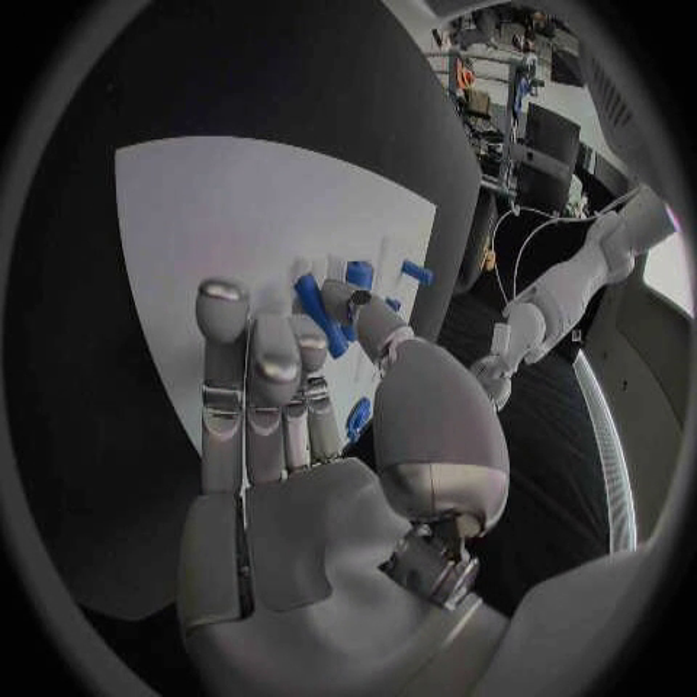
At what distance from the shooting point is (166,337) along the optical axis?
88 millimetres

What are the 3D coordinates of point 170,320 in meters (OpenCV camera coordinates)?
(-0.100, -0.013, 0.087)

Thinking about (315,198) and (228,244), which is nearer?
(228,244)

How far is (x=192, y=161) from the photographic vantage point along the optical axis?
0.065 m

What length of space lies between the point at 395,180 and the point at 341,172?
0.093m

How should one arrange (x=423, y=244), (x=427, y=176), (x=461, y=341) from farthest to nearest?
1. (x=461, y=341)
2. (x=423, y=244)
3. (x=427, y=176)

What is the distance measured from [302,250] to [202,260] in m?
0.073

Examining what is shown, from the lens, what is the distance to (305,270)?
150 millimetres

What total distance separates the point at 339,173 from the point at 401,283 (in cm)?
17.7

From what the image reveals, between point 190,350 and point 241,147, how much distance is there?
0.104m

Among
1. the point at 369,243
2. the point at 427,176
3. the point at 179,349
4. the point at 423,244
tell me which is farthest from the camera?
the point at 423,244

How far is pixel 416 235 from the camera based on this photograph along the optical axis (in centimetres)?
26.0

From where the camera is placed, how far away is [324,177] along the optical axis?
0.414ft

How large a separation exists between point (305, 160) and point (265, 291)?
0.263 feet

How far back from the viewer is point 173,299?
0.085 m

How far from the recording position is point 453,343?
1.632 metres

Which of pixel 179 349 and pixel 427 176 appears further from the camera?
pixel 427 176

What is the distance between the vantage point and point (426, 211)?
258mm

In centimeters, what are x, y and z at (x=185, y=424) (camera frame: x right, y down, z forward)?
(-11.9, 4.7, 11.5)

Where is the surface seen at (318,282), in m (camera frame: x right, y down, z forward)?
(-0.020, -0.045, 0.165)

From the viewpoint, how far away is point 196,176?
0.070 metres

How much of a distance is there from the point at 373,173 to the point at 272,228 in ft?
0.386
